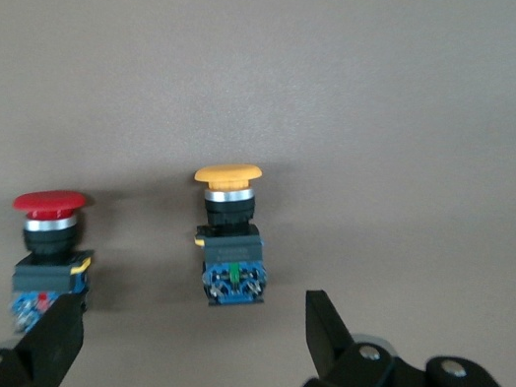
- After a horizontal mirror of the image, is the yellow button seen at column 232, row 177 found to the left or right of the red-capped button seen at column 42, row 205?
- Left
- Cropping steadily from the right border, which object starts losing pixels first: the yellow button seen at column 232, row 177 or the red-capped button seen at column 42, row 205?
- The yellow button
